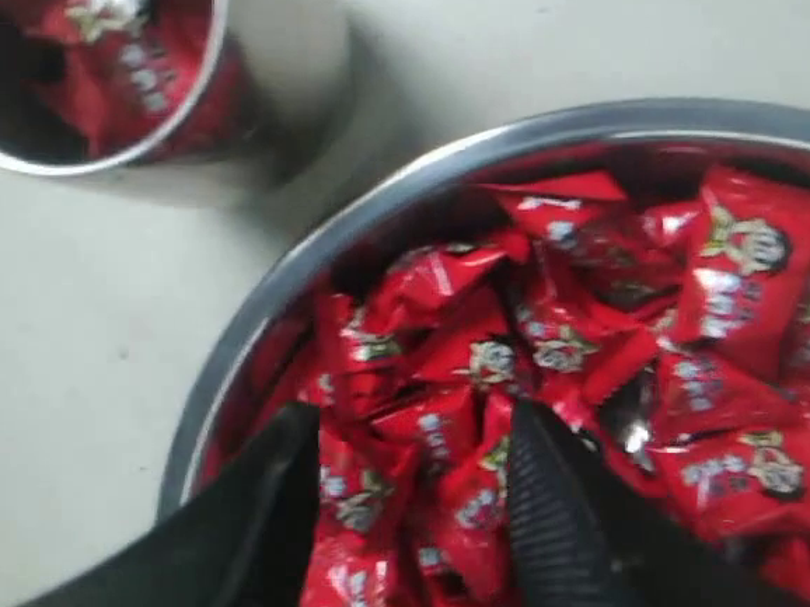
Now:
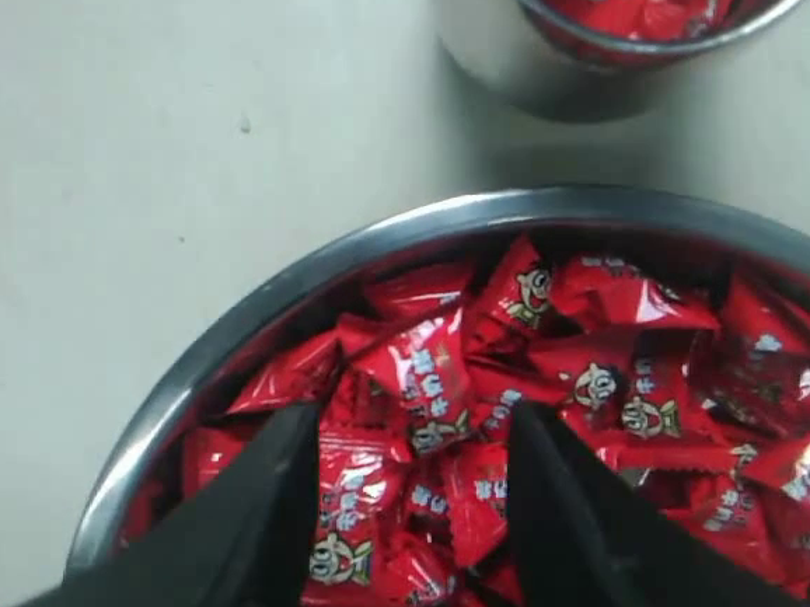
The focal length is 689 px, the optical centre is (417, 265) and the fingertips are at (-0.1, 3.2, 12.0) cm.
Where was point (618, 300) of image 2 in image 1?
[422, 288]
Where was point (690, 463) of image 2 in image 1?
[631, 363]
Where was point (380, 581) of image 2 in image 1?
out of view
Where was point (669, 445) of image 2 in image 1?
[603, 360]
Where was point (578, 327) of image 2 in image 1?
[424, 327]
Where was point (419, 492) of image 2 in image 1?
[424, 555]
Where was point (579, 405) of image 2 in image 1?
[494, 385]
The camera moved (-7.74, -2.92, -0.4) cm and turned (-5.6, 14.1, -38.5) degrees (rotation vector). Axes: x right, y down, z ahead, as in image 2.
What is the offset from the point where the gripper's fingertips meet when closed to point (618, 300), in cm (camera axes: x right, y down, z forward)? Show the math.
Same point in image 1: (422, 288)
Lens distortion: small
Without the rotation = (422, 288) rotated by (5.6, -14.1, 38.5) degrees = (268, 167)
Disparity in x = 268 - 618 = -350 px
Pixels from centre = 268 - 417 = -149 px
Depth = (focal length × move right - pixels from centre × move ahead) / disparity = (689 × (-7.74) - (-149) × (-0.4)) / (-350) = (-5332.86 - 59.6) / (-350) = -5392.46 / (-350) = 15.4 cm
Right of the camera = (x - centre x) × depth / focal length = (618 - 417) × 15.4 / 689 = 4.5 cm
Down from the camera = (y - centre y) × depth / focal length = (300 - 265) × 15.4 / 689 = 0.8 cm
Offset = (right, down, depth) - fingertips = (4.5, 0.8, 15.4) - (-0.1, 3.2, 12.0) = (4.6, -2.4, 3.4) cm
Would the fingertips close on that exact spot? no
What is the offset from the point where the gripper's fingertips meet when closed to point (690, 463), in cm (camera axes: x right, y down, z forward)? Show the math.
Same point in image 1: (631, 363)
Lens distortion: small
Without the rotation = (631, 363) rotated by (5.6, -14.1, 38.5) degrees = (385, 350)
Disparity in x = 385 - 690 = -305 px
Pixels from centre = 385 - 417 = -32 px
Depth = (focal length × move right - pixels from centre × move ahead) / disparity = (689 × (-7.74) - (-32) × (-0.4)) / (-305) = (-5332.86 - 12.8) / (-305) = -5345.66 / (-305) = 17.5 cm
Right of the camera = (x - centre x) × depth / focal length = (690 - 417) × 17.5 / 689 = 6.9 cm
Down from the camera = (y - centre y) × depth / focal length = (463 - 265) × 17.5 / 689 = 5.0 cm
Offset = (right, down, depth) - fingertips = (6.9, 5.0, 17.5) - (-0.1, 3.2, 12.0) = (7.0, 1.8, 5.5) cm
Would the fingertips close on that exact spot? no
